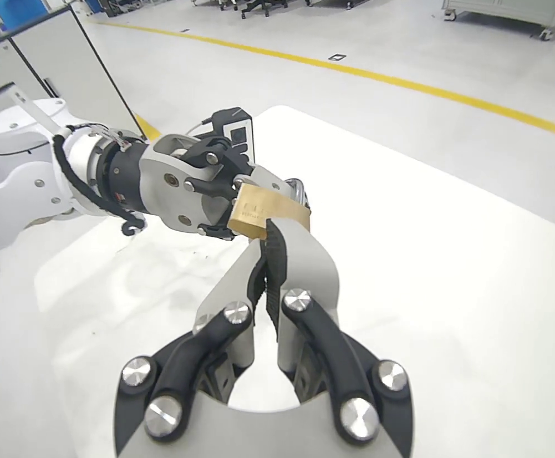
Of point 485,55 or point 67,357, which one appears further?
point 485,55

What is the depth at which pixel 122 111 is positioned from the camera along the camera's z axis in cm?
172.7

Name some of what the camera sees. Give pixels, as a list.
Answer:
- lock (265,212)

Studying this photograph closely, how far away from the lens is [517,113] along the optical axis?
1.493 metres

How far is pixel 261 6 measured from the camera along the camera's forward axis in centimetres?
357.5

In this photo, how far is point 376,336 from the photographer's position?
28.5 cm

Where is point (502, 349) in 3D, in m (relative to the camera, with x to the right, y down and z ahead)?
(0.220, 0.118, 0.259)

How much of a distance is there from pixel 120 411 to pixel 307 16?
159.47 inches

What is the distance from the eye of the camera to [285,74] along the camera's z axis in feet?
7.450

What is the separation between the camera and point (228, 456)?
2.10 inches

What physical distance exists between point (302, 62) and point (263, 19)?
1.696m

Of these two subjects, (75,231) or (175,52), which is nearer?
(75,231)

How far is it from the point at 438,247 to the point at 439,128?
1.485m

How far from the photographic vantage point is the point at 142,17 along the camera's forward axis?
440.0 centimetres

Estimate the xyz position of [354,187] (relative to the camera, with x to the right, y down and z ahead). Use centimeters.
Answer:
(12.1, -6.4, 42.5)

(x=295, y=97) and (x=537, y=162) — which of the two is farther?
(x=295, y=97)

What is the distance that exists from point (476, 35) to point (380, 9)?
121.8 cm

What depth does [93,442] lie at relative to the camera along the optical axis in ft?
0.836
